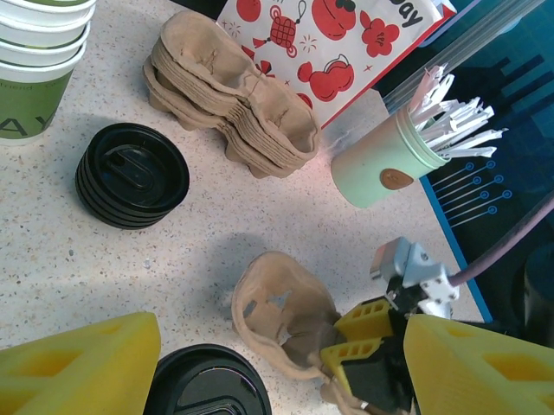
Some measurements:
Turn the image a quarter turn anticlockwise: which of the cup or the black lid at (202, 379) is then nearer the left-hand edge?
The cup
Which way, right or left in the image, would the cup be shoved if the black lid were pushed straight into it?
Right
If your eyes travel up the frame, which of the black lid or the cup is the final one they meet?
The cup
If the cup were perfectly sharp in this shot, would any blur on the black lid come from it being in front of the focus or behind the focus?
In front of the focus
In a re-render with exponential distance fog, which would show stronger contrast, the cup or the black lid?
The black lid
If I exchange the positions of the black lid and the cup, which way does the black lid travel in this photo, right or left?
Right
